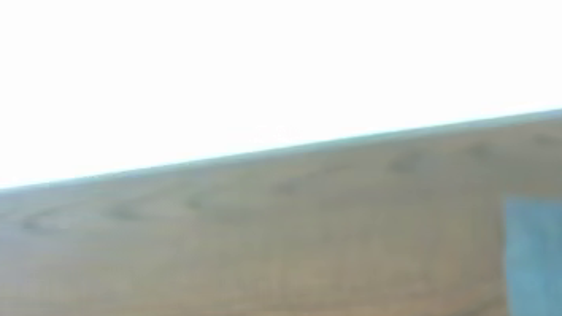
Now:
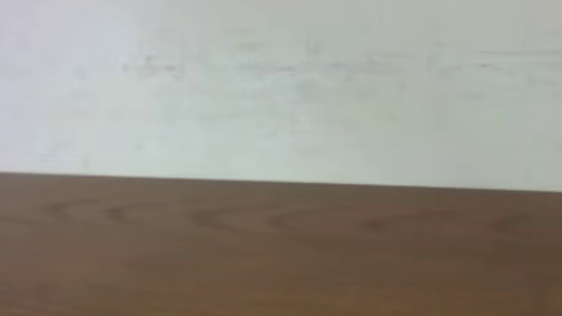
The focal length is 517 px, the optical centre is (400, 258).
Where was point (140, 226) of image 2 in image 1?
[58, 233]
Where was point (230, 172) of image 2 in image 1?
[132, 158]
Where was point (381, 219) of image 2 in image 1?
[290, 181]
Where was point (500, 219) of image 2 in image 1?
[398, 161]
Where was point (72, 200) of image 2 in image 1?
out of view
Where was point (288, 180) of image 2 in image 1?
[192, 155]
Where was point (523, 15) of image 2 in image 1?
out of view
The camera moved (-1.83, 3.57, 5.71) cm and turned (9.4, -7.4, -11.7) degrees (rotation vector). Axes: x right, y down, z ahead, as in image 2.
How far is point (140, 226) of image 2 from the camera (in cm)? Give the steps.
Same point in image 1: (58, 233)
Lens distortion: small
With the camera's turn undone = (58, 233) rotated by (-9.4, 7.4, 11.7) degrees = (151, 259)
Parallax in y = 259 - 226 = 33 px
Pixels from centre = 259 - 258 = 1 px
Depth = (focal length * move down - pixels from centre * move ahead) / parallax = (517 * 3.57 - 1 * 5.71) / 33 = (1845.69 - 5.71) / 33 = 1839.98 / 33 = 55.8 cm
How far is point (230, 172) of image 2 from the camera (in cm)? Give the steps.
Same point in image 1: (132, 158)
Lens distortion: small
With the camera's turn undone = (132, 158) rotated by (-9.4, 7.4, 11.7) degrees = (232, 205)
Parallax in y = 205 - 172 = 33 px
Pixels from centre = 205 - 258 = -53 px
Depth = (focal length * move down - pixels from centre * move ahead) / parallax = (517 * 3.57 - (-53) * 5.71) / 33 = (1845.69 - (-302.63)) / 33 = 2148.32 / 33 = 65.1 cm
